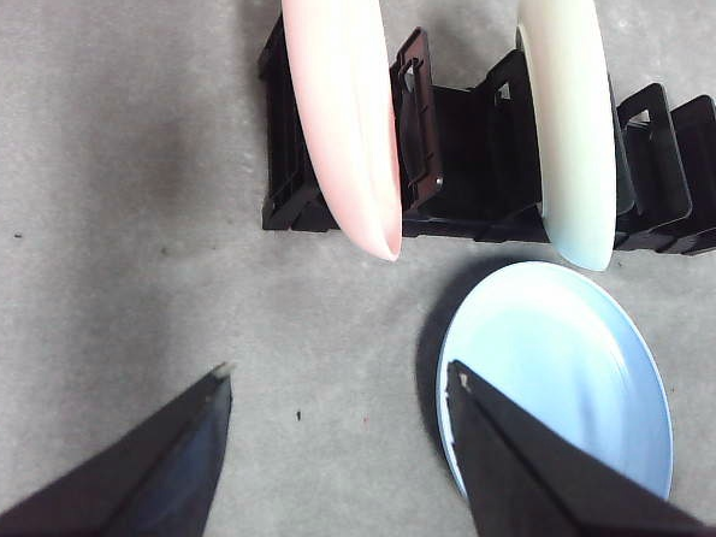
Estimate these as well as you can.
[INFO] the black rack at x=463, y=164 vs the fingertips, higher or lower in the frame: higher
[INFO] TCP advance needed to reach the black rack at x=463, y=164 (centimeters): 30.6
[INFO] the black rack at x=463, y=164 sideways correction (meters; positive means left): -0.093
